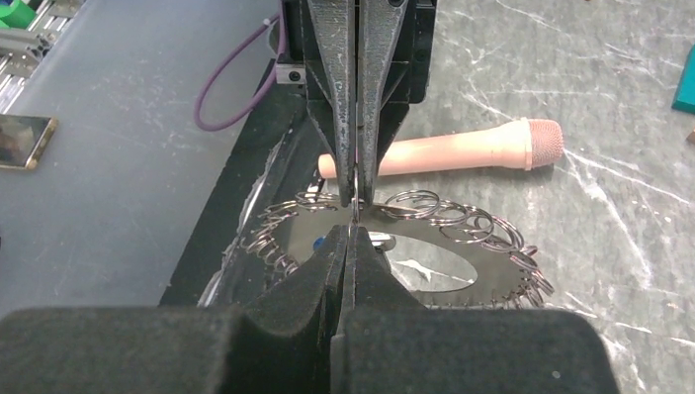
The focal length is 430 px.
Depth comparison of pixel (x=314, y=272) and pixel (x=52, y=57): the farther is pixel (x=52, y=57).
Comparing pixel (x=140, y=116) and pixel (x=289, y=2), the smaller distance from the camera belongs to pixel (x=289, y=2).
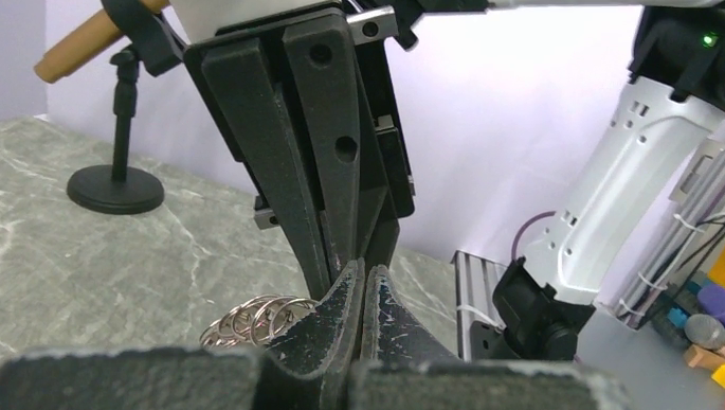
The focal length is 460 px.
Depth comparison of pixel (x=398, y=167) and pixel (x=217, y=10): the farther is pixel (x=398, y=167).
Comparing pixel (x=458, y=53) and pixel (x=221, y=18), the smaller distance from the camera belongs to pixel (x=221, y=18).
